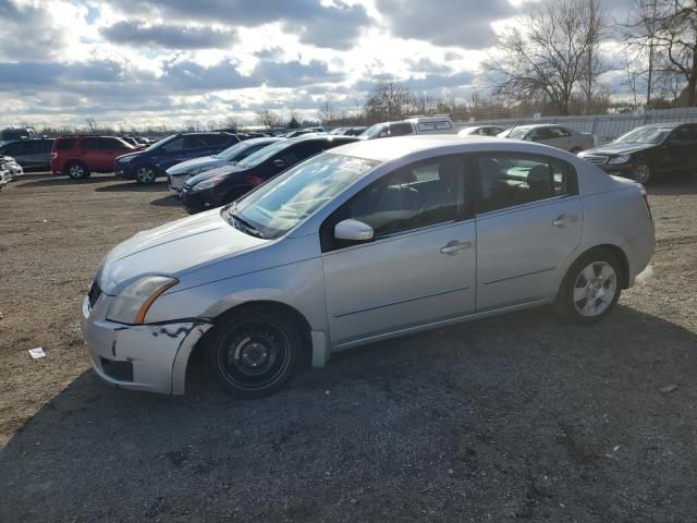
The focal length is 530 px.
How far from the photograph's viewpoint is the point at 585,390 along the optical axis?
3650mm

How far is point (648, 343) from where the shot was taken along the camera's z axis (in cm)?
432

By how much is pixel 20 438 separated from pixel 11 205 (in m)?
13.8

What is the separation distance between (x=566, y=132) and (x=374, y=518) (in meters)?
20.0

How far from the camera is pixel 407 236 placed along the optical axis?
3.80m

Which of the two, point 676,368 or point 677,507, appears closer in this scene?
point 677,507

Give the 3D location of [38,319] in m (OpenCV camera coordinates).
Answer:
(-3.07, 0.58, 5.30)

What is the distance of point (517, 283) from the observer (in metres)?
4.24

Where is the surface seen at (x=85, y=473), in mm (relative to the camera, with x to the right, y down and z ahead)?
(-1463, 1178, 2973)

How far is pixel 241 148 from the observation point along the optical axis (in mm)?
13953

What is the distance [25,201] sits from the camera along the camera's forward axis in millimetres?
15695

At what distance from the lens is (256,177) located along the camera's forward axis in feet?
32.8

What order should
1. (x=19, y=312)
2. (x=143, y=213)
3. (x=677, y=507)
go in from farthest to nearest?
(x=143, y=213)
(x=19, y=312)
(x=677, y=507)

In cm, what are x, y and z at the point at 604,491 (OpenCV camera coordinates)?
(129, 116, 269)

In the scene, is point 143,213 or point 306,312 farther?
point 143,213

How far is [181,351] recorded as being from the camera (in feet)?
11.0

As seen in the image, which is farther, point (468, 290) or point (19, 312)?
point (19, 312)

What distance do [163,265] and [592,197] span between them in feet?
11.2

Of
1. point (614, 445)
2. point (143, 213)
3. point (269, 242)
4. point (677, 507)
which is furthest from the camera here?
point (143, 213)

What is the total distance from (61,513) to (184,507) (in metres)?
0.61

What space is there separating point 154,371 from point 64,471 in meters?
0.71

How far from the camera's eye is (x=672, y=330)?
14.9 feet

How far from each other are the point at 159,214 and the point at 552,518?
11.2m
